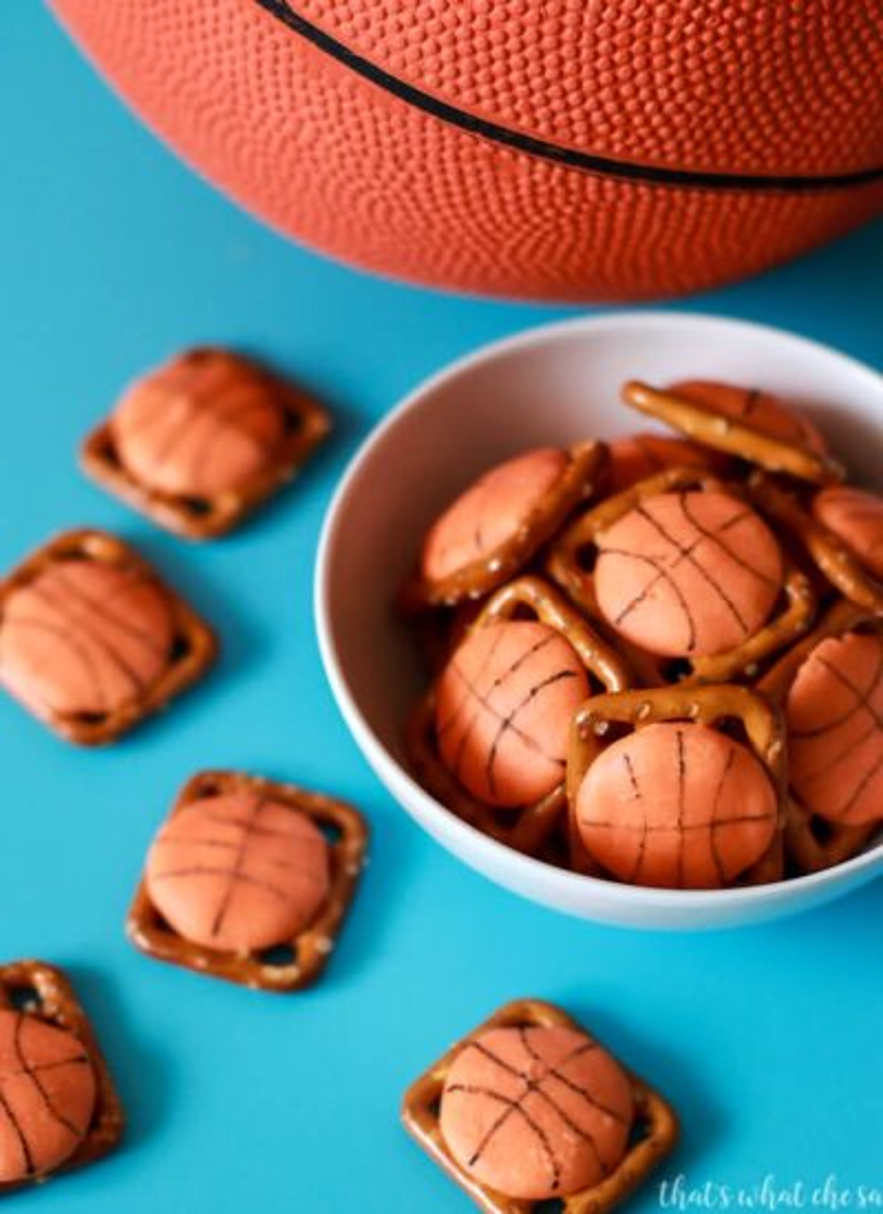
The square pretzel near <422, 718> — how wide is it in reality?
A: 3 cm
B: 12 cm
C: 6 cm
A
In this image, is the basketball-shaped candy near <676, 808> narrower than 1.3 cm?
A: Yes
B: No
B
